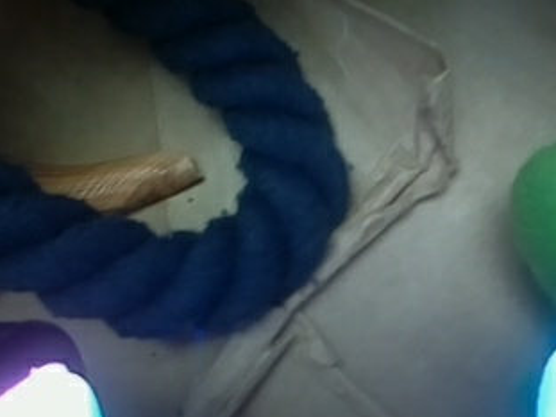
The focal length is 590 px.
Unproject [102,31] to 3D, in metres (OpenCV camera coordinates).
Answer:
(-0.041, -0.041, 0.135)

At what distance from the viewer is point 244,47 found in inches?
4.24

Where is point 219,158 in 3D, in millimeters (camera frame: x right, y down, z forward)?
(-13, -11, 126)

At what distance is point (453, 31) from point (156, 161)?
6.6 centimetres

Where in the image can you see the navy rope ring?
[299,176]

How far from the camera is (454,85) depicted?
0.12m

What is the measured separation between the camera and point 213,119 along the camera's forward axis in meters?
0.13

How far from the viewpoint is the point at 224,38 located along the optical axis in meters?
0.11

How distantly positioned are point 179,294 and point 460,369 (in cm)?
5.4

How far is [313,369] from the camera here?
11.6 cm

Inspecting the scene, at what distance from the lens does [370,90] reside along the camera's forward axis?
11.8 centimetres

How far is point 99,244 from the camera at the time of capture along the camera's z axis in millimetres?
99

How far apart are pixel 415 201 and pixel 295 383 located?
4.2 centimetres

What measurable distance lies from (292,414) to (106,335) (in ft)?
0.14

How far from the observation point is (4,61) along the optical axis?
138 mm
